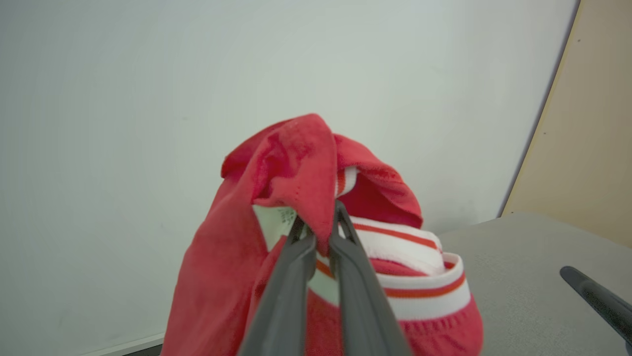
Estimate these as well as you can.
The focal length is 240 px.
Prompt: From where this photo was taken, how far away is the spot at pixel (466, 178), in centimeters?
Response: 114.4

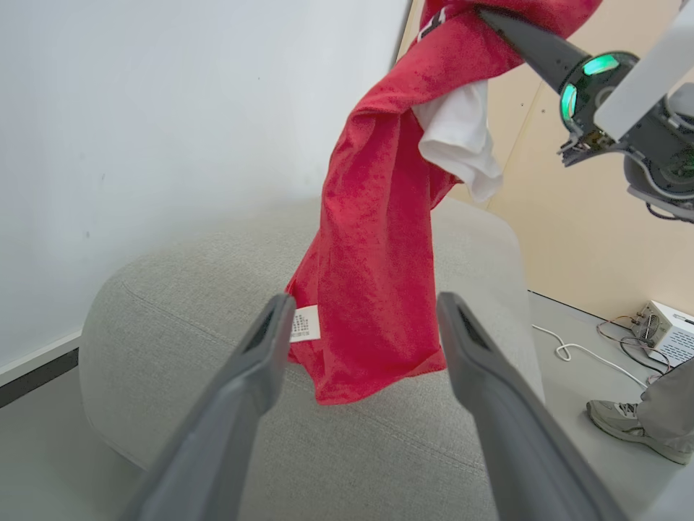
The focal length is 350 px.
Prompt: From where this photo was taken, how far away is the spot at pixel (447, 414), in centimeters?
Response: 32.5

